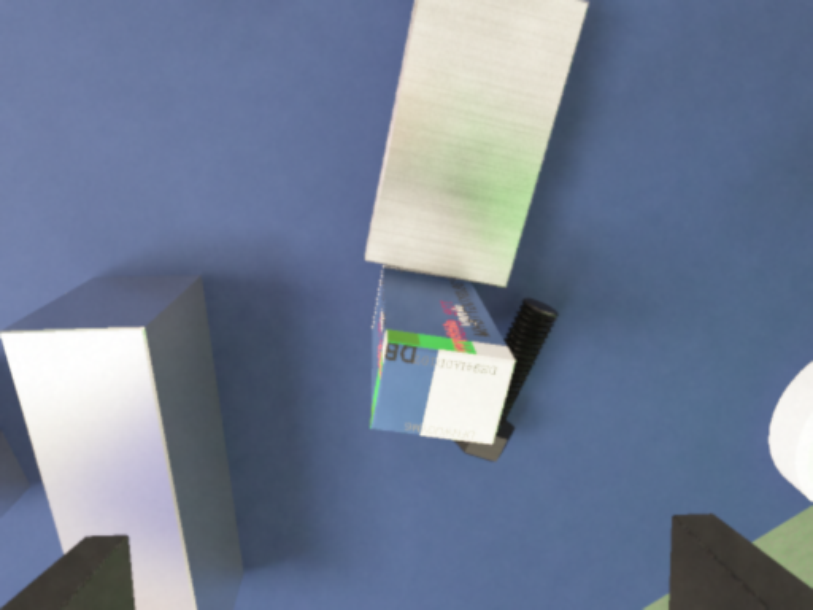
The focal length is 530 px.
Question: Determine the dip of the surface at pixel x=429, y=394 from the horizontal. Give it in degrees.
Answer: 0

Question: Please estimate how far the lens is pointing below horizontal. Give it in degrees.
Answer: 70

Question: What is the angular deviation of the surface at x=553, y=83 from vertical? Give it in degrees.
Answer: 90

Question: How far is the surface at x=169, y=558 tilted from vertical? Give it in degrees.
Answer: 90

